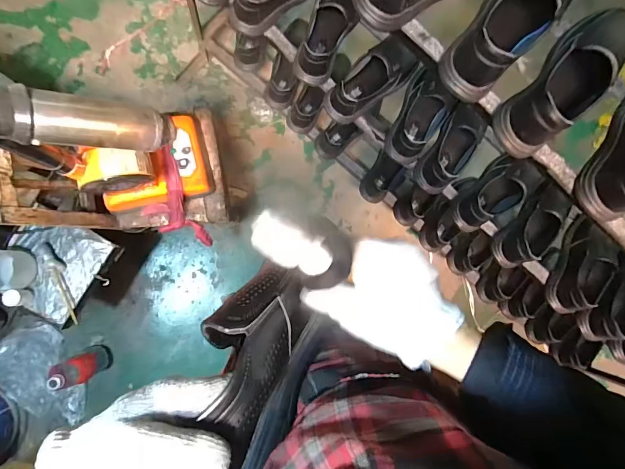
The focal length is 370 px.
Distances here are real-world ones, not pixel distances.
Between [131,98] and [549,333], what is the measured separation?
158.0 centimetres

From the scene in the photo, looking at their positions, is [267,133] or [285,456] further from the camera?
[267,133]

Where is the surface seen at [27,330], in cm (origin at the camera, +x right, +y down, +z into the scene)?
(-83.6, 28.0, 108.2)

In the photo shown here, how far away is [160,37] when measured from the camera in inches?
48.88

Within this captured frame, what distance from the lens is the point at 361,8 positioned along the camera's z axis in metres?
0.527

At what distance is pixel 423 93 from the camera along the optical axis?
2.703 ft

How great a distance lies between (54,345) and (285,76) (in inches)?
42.11

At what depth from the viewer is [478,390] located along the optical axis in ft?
0.864

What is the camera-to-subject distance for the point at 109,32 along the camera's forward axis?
4.023 feet

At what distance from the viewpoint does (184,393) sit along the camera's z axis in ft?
0.837

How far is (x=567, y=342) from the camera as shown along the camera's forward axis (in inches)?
47.51

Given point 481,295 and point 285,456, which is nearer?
point 285,456

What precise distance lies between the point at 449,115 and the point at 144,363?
1.128m

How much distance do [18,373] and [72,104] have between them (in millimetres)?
1016

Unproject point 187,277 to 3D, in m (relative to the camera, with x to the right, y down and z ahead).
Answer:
(-0.404, 0.139, 1.192)

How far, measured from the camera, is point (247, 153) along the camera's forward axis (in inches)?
49.29

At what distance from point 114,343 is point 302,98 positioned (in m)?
0.961

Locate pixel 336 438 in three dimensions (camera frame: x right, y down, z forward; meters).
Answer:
(0.015, 0.127, 0.230)

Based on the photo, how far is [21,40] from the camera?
1.164 meters

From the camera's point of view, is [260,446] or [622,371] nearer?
[260,446]

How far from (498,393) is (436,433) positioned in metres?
0.062

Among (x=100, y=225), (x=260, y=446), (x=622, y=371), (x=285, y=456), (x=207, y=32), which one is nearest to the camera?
(x=285, y=456)

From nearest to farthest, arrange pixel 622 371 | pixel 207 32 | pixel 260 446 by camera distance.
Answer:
pixel 260 446 → pixel 207 32 → pixel 622 371
